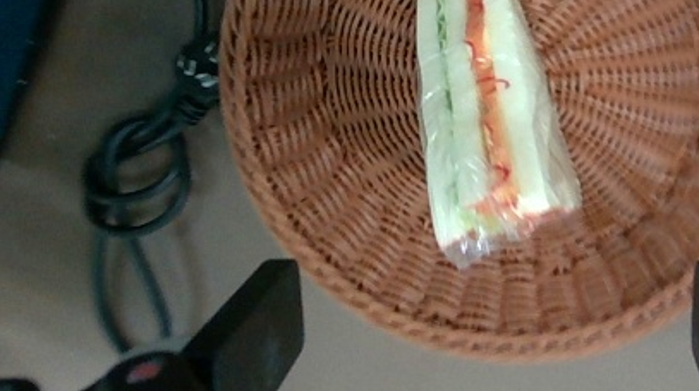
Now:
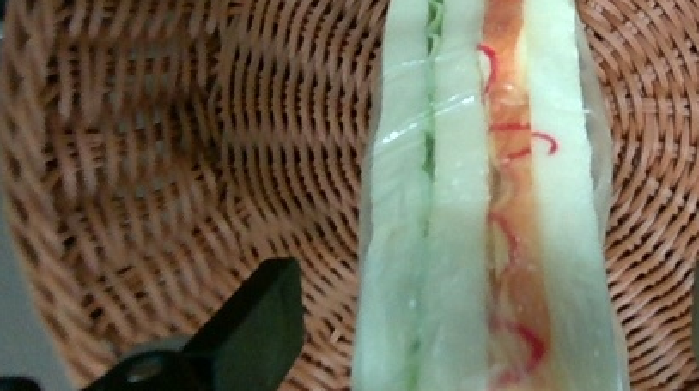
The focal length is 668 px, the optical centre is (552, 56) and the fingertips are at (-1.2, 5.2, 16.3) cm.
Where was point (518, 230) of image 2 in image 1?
[492, 125]
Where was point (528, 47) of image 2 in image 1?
[489, 36]
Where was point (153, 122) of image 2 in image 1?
[300, 116]
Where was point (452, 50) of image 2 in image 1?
[452, 45]
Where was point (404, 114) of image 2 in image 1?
[433, 83]
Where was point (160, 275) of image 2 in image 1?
[322, 200]
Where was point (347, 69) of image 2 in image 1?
[401, 66]
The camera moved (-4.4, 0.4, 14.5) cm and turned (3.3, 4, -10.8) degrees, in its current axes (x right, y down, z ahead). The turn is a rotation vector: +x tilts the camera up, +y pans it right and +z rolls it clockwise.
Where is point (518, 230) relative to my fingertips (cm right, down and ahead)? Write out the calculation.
Same point in image 1: (492, 125)
Lens distortion: small
Corrected for the turn = (492, 125) rotated by (-3.3, -4, 10.8) degrees = (428, 148)
Parallax in x = 428 - 518 = -90 px
Pixels from centre = 428 - 552 = -124 px
Depth = (focal length * move right - pixels from centre * move ahead) / parallax = (668 * (-4.4) - (-124) * 14.5) / (-90) = (-2939.2 - (-1798)) / (-90) = -1141.2 / (-90) = 12.7 cm
Right of the camera = (x - centre x) * depth / focal length = (518 - 552) * 12.7 / 668 = -0.6 cm
Down from the camera = (y - centre y) * depth / focal length = (230 - 56) * 12.7 / 668 = 3.3 cm
From the fingertips = (right, down, depth) - fingertips = (-0.6, 3.3, 12.7) - (-1.2, 5.2, 16.3) = (0.6, -1.9, -3.6) cm
Between the fingers? no
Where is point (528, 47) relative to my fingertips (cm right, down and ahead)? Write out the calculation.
Same point in image 1: (489, 36)
Lens distortion: small
Corrected for the turn = (489, 36) rotated by (-3.3, -4, 10.8) degrees = (443, 58)
Parallax in x = 443 - 528 = -85 px
Pixels from centre = 443 - 552 = -109 px
Depth = (focal length * move right - pixels from centre * move ahead) / parallax = (668 * (-4.4) - (-109) * 14.5) / (-85) = (-2939.2 - (-1580.5)) / (-85) = -1358.7 / (-85) = 16.0 cm
Right of the camera = (x - centre x) * depth / focal length = (528 - 552) * 16.0 / 668 = -0.6 cm
Down from the camera = (y - centre y) * depth / focal length = (47 - 56) * 16.0 / 668 = -0.2 cm
From the fingertips = (right, down, depth) - fingertips = (-0.6, -0.2, 16.0) - (-1.2, 5.2, 16.3) = (0.6, -5.4, -0.3) cm
Between the fingers? no
